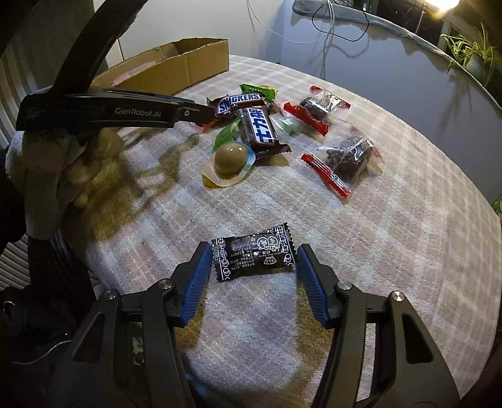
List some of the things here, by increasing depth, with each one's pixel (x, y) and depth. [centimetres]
- clear red candy packet: [354, 154], 14.7 cm
- green candy wrapper: [230, 133], 16.7 cm
- clear red candy packet: [314, 110], 17.9 cm
- green candy wrapper: [283, 126], 18.4 cm
- cardboard box: [169, 68], 20.8 cm
- green candy wrapper: [269, 93], 23.2 cm

